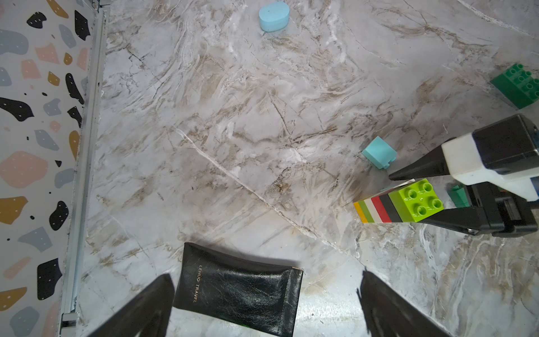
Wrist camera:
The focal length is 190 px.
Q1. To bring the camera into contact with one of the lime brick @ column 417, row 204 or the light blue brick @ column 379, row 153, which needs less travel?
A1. The lime brick.

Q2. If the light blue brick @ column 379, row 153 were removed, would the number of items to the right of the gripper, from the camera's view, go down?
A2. Yes.

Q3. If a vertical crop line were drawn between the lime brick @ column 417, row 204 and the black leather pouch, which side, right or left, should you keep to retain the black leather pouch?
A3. Left.

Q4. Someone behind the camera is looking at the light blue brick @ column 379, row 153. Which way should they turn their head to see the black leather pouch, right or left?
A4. Left.

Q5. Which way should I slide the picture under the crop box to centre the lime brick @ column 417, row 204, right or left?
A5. Left.

